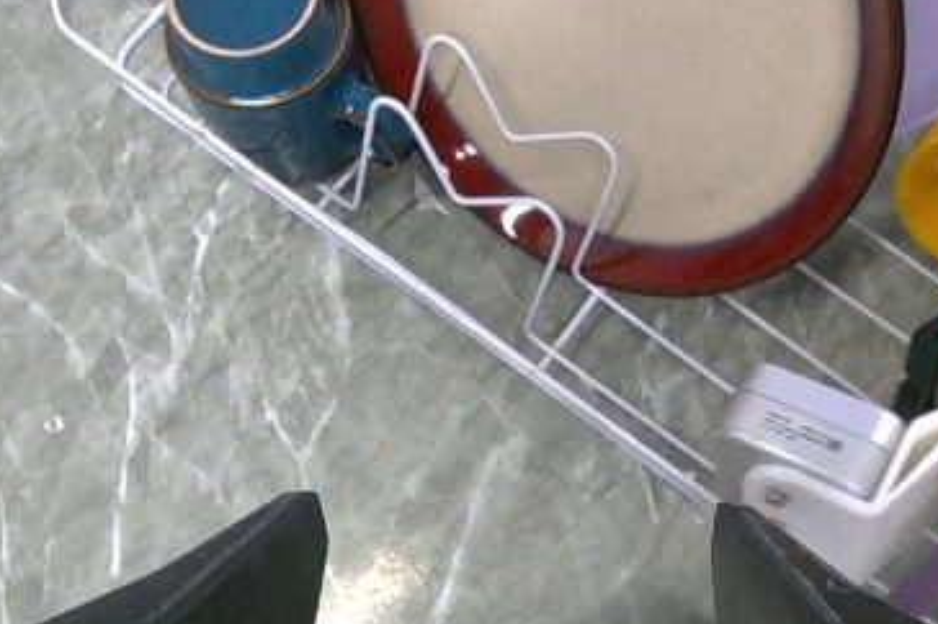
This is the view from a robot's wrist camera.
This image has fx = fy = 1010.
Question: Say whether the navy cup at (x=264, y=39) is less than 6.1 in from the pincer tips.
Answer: No

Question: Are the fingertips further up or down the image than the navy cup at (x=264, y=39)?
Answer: Down

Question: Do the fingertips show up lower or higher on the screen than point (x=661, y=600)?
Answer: Higher

